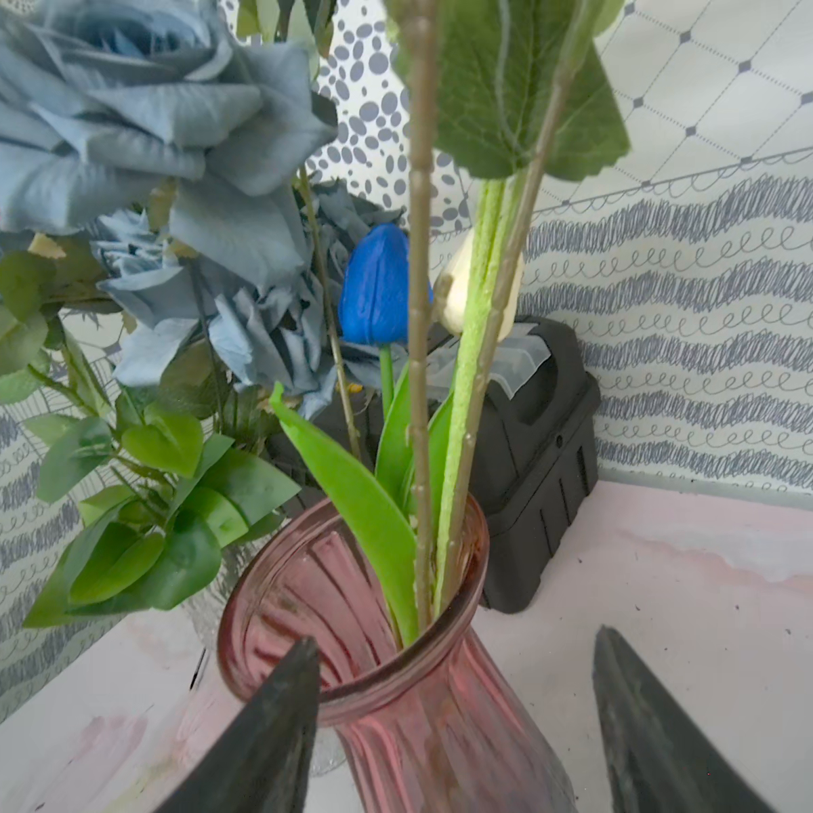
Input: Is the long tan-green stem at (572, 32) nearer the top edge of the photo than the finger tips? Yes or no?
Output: Yes.
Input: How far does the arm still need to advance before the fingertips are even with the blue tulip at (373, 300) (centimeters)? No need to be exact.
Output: Roughly 10 cm.
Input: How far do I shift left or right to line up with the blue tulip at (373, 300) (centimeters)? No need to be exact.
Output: Estimate: 3 cm to the left.
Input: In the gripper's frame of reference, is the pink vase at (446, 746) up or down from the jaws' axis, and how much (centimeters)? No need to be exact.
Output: The gripper's vertical error to the pink vase at (446, 746), expressed in its own frame, is 9 cm down.
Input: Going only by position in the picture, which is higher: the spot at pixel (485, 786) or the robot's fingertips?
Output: The robot's fingertips are higher in the picture.
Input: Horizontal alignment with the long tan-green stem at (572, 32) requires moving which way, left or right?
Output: Looks like right.
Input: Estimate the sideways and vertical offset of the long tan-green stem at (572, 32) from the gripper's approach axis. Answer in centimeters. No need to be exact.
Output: Move the gripper 3 cm to the right and 11 cm up.
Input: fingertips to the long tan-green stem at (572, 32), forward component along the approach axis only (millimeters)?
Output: About 62 mm.
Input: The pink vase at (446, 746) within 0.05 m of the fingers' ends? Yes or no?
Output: No
